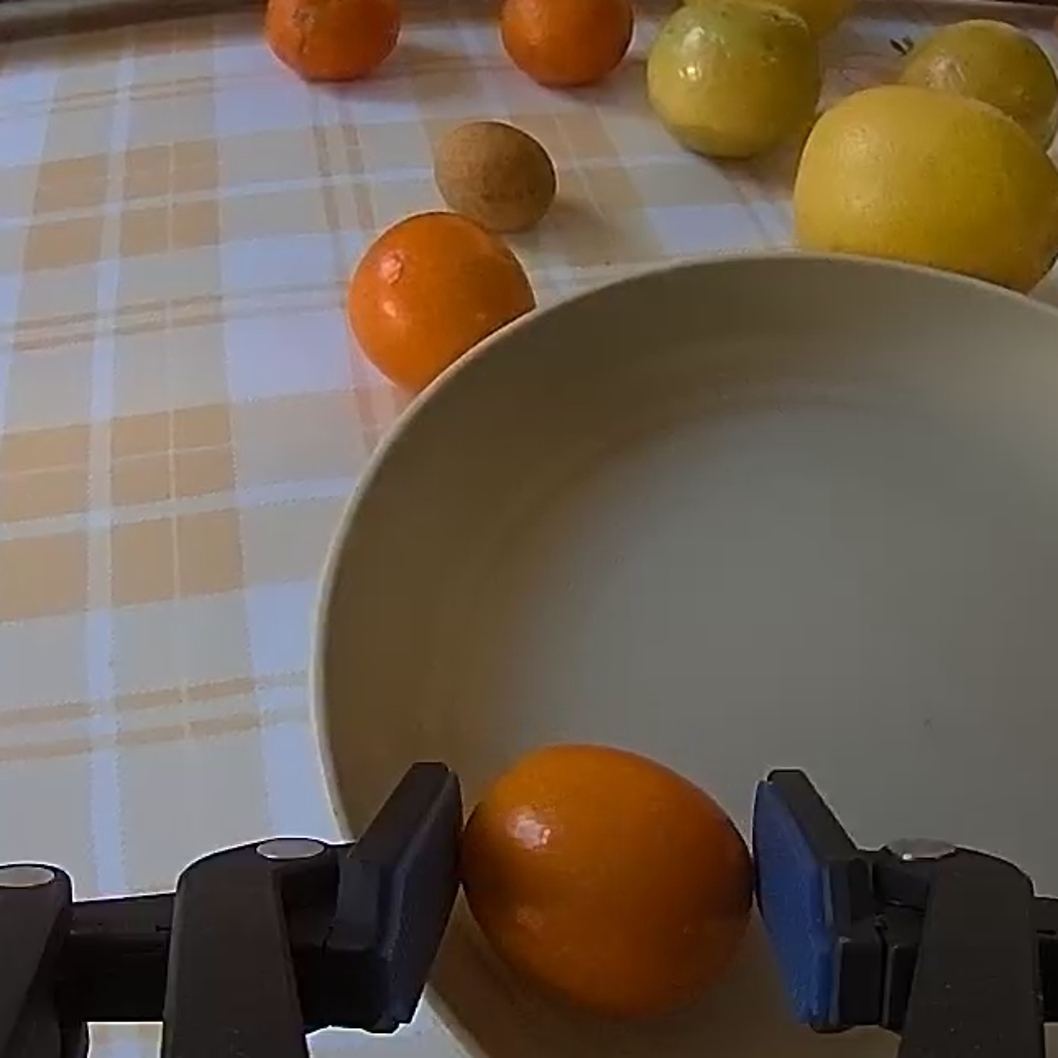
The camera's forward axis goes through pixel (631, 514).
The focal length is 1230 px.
camera frame is x right, y up, z backward. where is the mandarin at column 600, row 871, in cm? Answer: 0.1, -4.1, -13.2
What are the camera-frame x, y, z coordinates of the large lemon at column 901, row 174, in cm? The axes are x right, y up, z backward. Answer: 6.5, 6.9, -25.2
